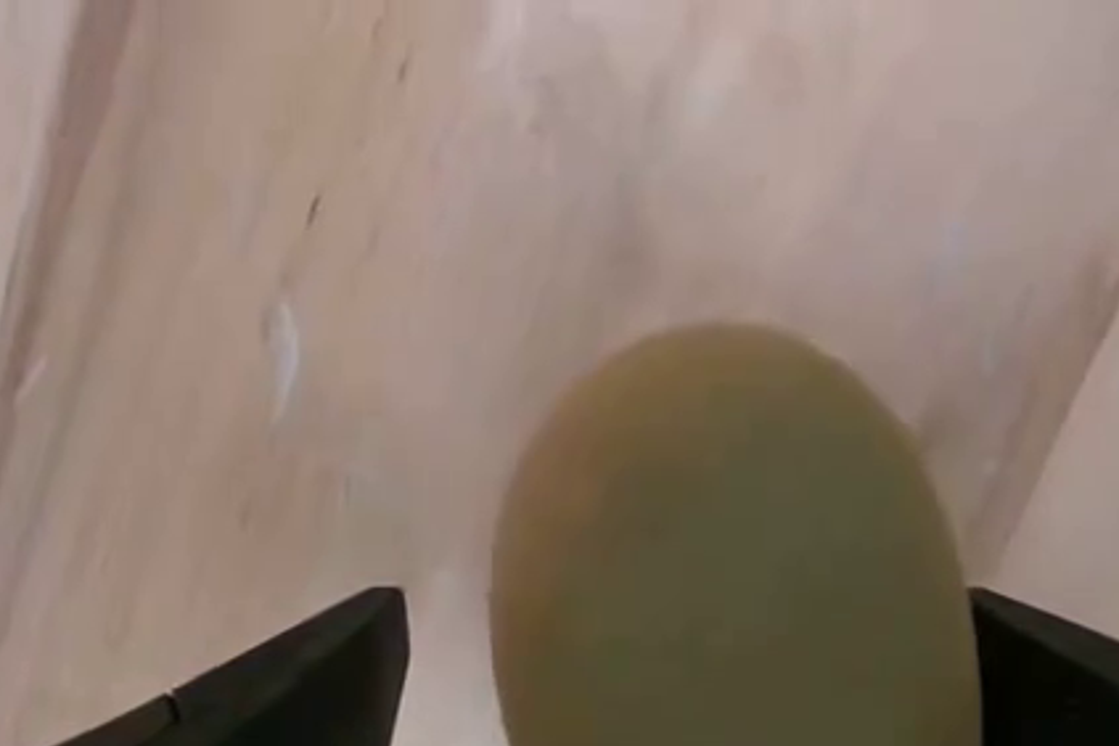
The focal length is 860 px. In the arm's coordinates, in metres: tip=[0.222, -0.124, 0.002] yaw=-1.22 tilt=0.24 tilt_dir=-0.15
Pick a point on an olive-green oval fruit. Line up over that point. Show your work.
Olive-green oval fruit: pixel (731, 636)
Where the gripper would land: (684, 633)
Error right in the image: about -0.001 m
Error up in the image: about 0.008 m
Image right, in the arm's axes = (cos(yaw), sin(yaw)) = (cos(-1.22), sin(-1.22)) = (0.344, -0.939)
Image up, in the arm's axes = (-sin(yaw), cos(yaw)) = (0.939, 0.344)
Move = error right * image right + error up * image up = -0.001 * (0.344, -0.939) + 0.008 * (0.939, 0.344) = (0.007, 0.004) m
New position = tip + move = (0.222, -0.124) + (0.007, 0.004) = (0.229, -0.120) m
Distance to move = sqrt(0.007^2 + 0.004^2) = 0.008 m
Already lined up (within 0.02 m)? 0.008 < 0.02, so yes
